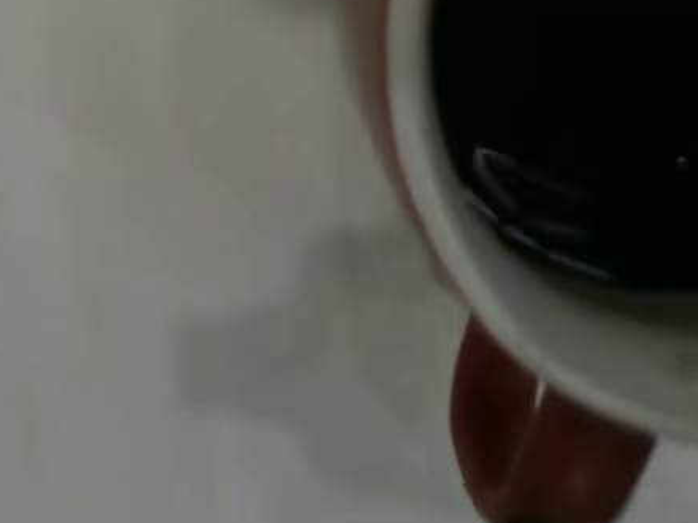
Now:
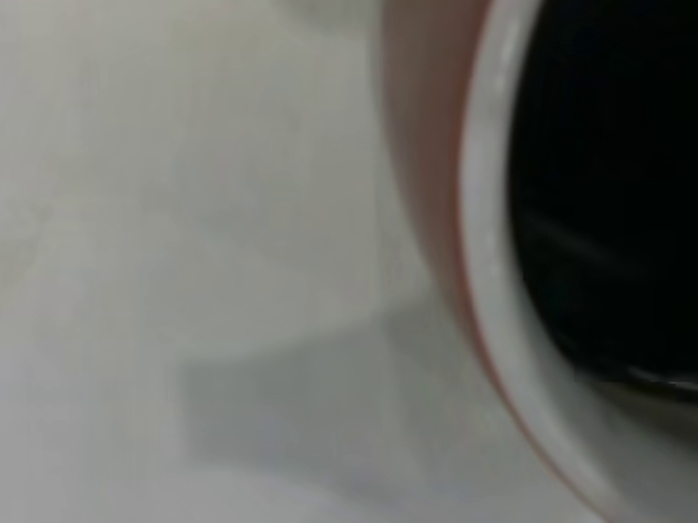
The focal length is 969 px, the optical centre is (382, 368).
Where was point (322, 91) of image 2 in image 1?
out of view
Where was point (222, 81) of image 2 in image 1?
out of view
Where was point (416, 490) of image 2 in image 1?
out of view
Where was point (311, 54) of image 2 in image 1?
out of view
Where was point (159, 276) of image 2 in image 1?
out of view
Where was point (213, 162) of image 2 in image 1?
out of view
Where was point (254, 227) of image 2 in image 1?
out of view
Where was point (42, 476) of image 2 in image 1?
out of view
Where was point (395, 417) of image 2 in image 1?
out of view
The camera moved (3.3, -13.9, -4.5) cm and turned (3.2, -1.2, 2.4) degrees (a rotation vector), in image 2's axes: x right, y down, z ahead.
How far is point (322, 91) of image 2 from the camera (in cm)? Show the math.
In image 1: out of view, so can't triangulate
Depth ≈ 17.5 cm
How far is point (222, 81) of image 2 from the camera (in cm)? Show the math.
In image 1: out of view, so can't triangulate
Depth ≈ 17.5 cm
